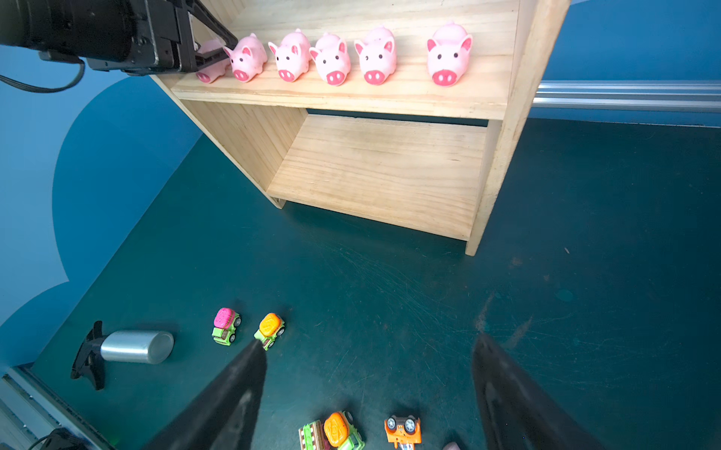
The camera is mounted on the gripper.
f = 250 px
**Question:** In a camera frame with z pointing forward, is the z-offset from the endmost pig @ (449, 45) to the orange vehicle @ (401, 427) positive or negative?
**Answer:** positive

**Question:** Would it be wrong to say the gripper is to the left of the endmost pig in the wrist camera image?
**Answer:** no

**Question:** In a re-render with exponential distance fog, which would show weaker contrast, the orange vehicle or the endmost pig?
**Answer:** the orange vehicle

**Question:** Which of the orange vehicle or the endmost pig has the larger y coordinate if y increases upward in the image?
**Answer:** the endmost pig

